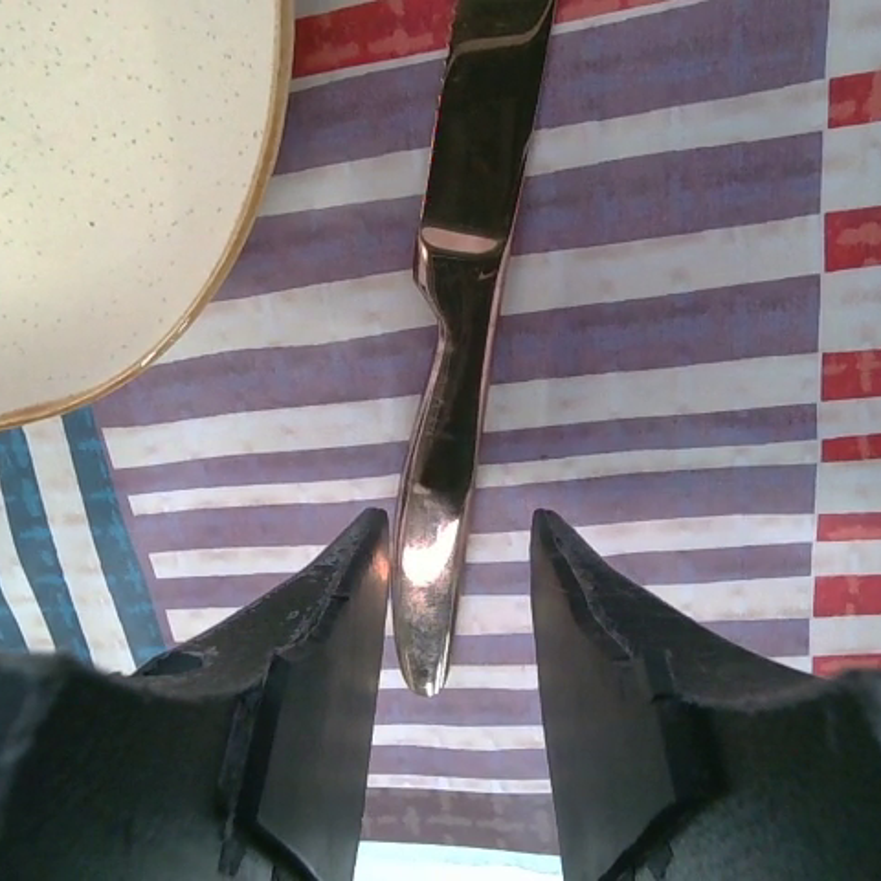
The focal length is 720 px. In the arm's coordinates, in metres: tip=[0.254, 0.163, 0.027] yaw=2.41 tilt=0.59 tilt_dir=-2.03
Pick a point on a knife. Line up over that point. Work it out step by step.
Knife: at (500, 41)
Where the gripper would land: (468, 493)
Gap right in the picture: about 0.006 m
Gap up in the picture: about 0.092 m
Picture right, in the arm's axes = (cos(yaw), sin(yaw)) = (cos(2.41), sin(2.41)) = (-0.744, 0.668)
Picture up, in the arm's axes = (-sin(yaw), cos(yaw)) = (-0.668, -0.744)
Move = gap right * picture right + gap up * picture up = 0.006 * (-0.744, 0.668) + 0.092 * (-0.668, -0.744) = (-0.066, -0.064) m
New position = tip + move = (0.254, 0.163) + (-0.066, -0.064) = (0.188, 0.099) m
Length of the move = sqrt((-0.066)^2 + (-0.064)^2) = 0.092 m
Lined up before moving (within 0.02 m)? 0.092 >= 0.02, so no
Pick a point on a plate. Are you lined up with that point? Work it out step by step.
Plate: at (76, 155)
Where the gripper would land: (468, 493)
Gap right in the picture: about -0.082 m
Gap up in the picture: about 0.072 m
Picture right, in the arm's axes = (cos(yaw), sin(yaw)) = (cos(2.41), sin(2.41)) = (-0.744, 0.668)
Picture up, in the arm's axes = (-sin(yaw), cos(yaw)) = (-0.668, -0.744)
Move = gap right * picture right + gap up * picture up = -0.082 * (-0.744, 0.668) + 0.072 * (-0.668, -0.744) = (0.013, -0.108) m
New position = tip + move = (0.254, 0.163) + (0.013, -0.108) = (0.267, 0.055) m
Length of the move = sqrt(0.013^2 + (-0.108)^2) = 0.109 m
Lined up (within 0.02 m)? 0.109 >= 0.02, so no
